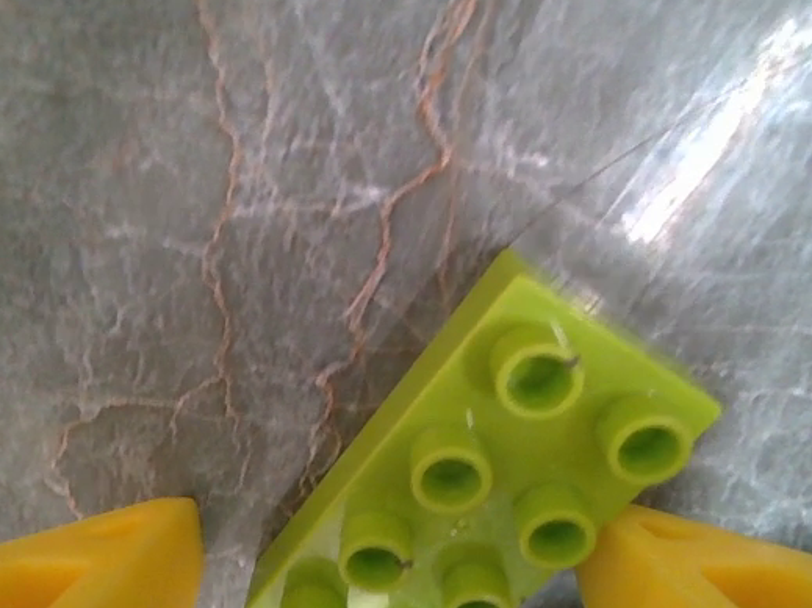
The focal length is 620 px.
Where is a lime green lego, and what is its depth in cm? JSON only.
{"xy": [532, 421], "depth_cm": 7.3}
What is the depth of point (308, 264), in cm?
7.6
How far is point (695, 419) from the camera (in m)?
0.073
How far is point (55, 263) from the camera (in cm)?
7.7
